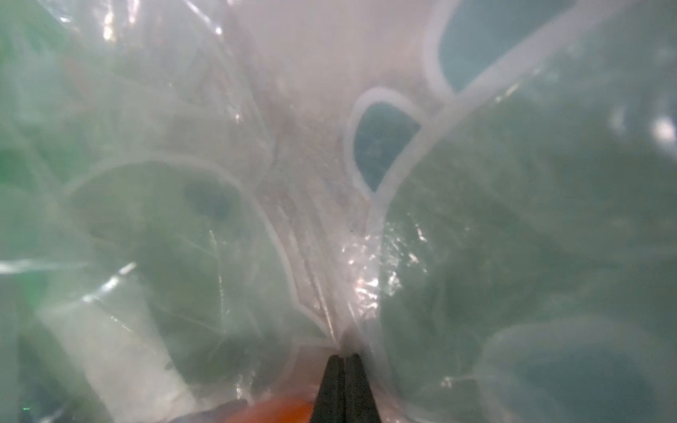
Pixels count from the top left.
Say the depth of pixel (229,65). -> Somewhere near 3.0 inches.
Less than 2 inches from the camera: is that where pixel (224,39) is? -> No.
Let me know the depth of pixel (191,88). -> 3.2 inches or so.
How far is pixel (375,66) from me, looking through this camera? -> Approximately 2.5 inches.
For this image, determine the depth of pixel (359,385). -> Roughly 3.0 inches.
